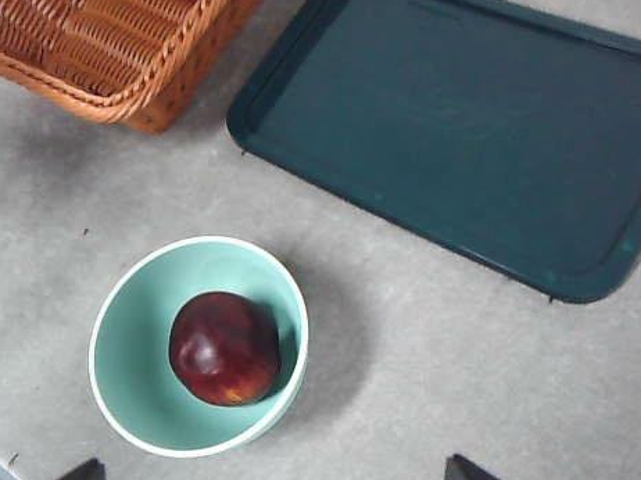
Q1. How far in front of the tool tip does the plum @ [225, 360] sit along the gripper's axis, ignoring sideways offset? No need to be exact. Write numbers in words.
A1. seven inches

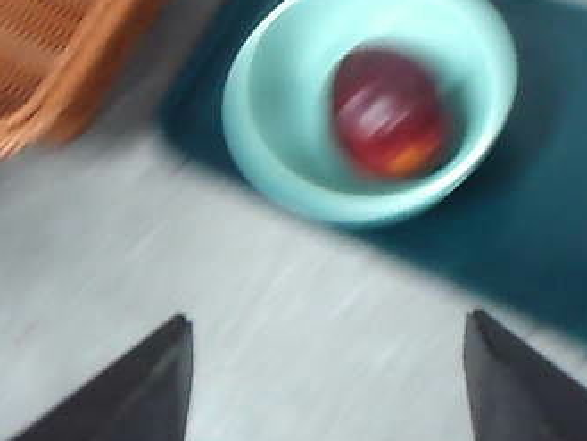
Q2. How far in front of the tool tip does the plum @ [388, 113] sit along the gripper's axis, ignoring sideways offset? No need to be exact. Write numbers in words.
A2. nine inches

